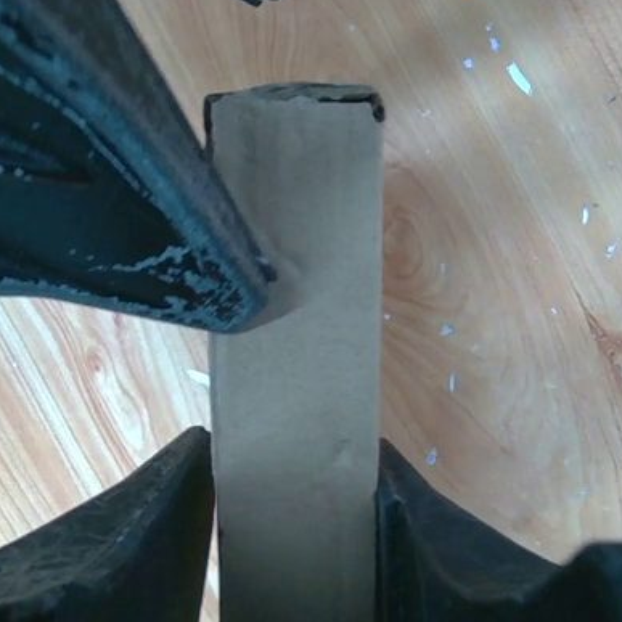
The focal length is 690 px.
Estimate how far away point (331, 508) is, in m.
0.105
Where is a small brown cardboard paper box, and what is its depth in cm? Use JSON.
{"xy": [298, 302], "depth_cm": 10.1}
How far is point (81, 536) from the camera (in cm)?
8.8
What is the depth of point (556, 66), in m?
0.171
